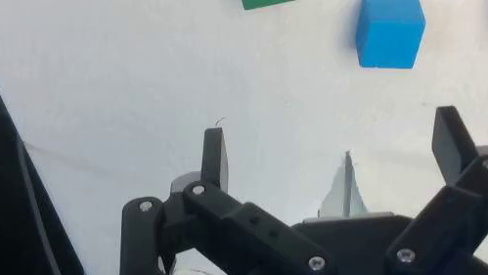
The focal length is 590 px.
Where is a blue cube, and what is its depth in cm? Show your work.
Position in the image: (392, 22)
Edges: (357, 29), (423, 31)
Size in the image = √((423 − 357)² + (31 − 29)²) = 66 px
Real size ≈ 6.1 cm
Distance = focal length × real size / size in the image = 590 × 6.1 / 66 = 54.5 cm
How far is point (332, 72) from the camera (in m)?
0.620
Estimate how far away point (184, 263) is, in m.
0.862
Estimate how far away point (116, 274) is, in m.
0.889
